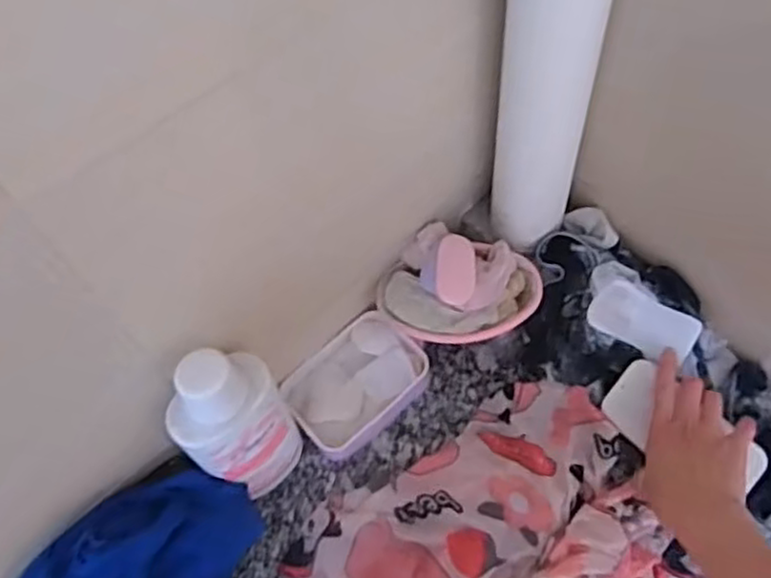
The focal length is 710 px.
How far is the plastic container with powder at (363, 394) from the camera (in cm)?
68.1
